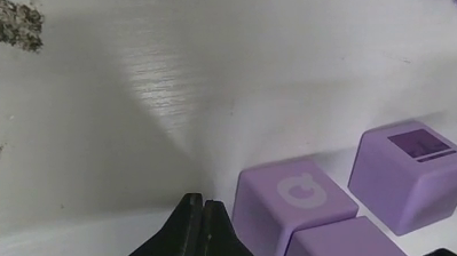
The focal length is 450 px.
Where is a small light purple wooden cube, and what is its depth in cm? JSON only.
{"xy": [410, 175], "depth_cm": 15.4}
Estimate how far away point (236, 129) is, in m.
0.143
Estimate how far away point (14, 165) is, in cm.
11.6
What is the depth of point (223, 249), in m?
0.097
